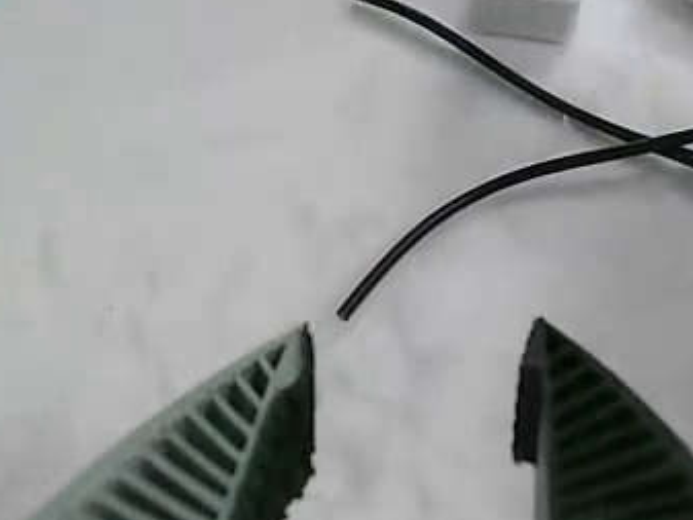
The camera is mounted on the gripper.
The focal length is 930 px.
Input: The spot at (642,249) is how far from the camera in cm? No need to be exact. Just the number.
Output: 23
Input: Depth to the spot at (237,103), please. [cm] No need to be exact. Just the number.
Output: 25
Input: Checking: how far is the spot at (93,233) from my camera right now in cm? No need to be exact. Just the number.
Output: 24
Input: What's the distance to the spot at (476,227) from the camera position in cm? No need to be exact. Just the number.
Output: 23
